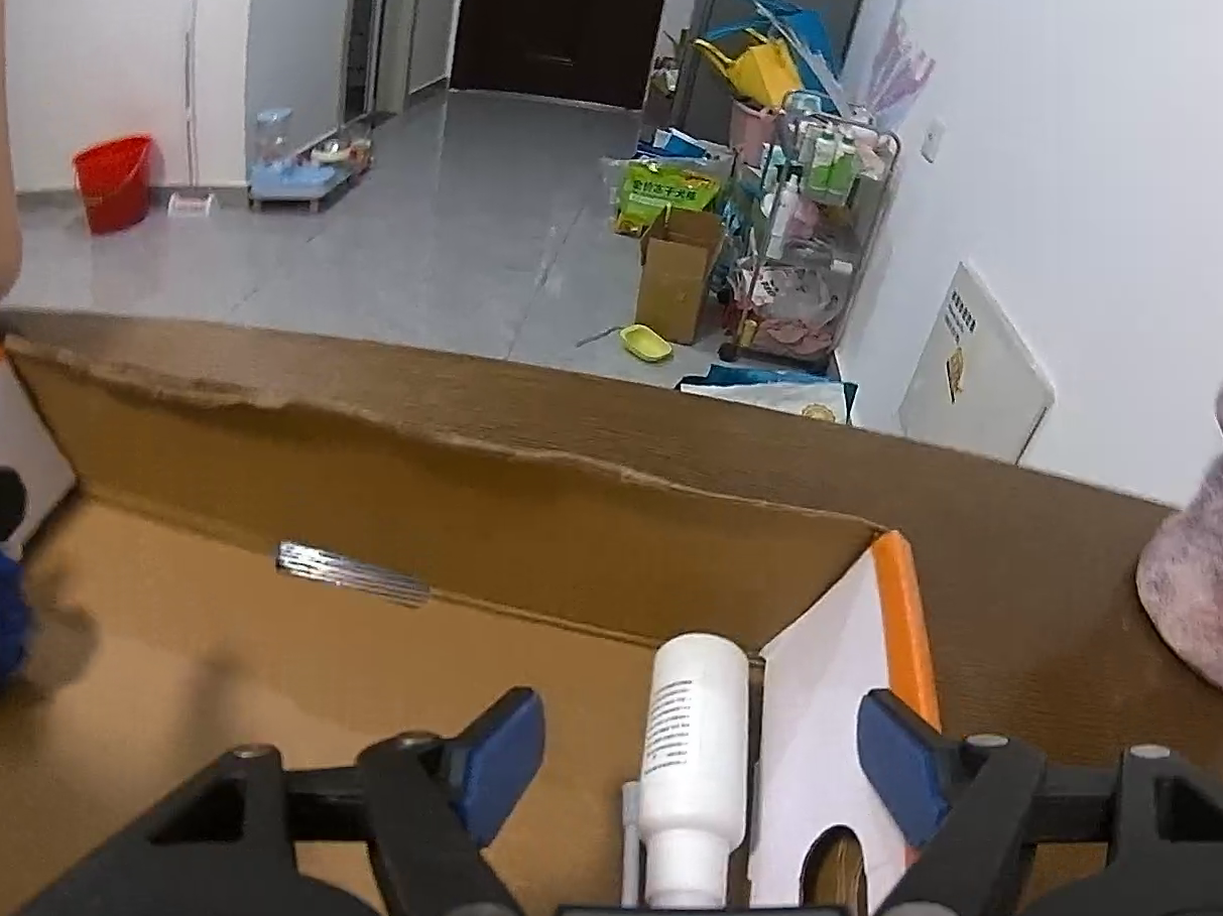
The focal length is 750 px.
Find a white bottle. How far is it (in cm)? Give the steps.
Location: (691, 768)
Opposite edges: (640, 769), (748, 772)
Size in the image = sqrt((748 - 640)**2 + (772 - 769)**2) = 108 px
Actual size ~ 2.8 cm
Depth = focal length * actual size / size in the image = 750 * 2.8 / 108 = 19.4 cm
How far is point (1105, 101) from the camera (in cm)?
78.9
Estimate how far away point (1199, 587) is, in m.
0.292
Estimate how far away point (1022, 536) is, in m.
0.345
